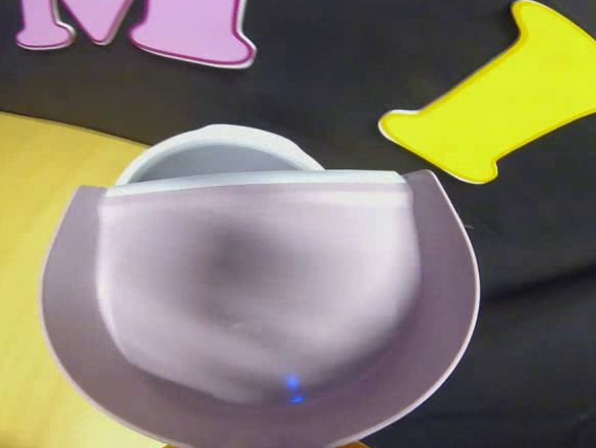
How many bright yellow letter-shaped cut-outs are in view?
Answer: Just one.
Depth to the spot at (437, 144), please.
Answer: 11.9 in
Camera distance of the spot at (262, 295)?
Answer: 6.2 in
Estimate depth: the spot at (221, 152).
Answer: 12.8 in
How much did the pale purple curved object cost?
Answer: I can't tell its price from the photo.
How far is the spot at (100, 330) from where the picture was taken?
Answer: 5.2 in
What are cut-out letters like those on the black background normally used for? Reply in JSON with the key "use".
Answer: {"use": "spelling out words on a display or decoration"}
